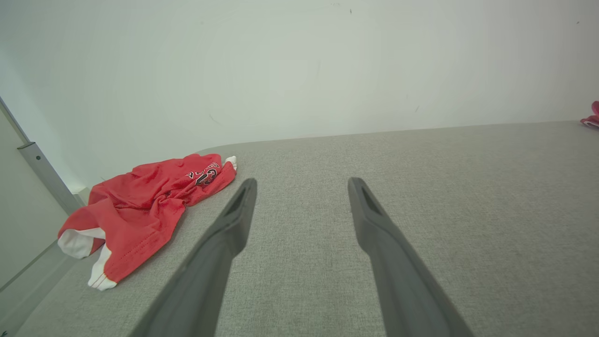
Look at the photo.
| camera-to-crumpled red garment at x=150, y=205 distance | 32.8 cm |
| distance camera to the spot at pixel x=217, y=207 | 31.8 cm |
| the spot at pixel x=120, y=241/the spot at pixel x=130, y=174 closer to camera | the spot at pixel x=120, y=241 |
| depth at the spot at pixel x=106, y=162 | 77.1 cm |
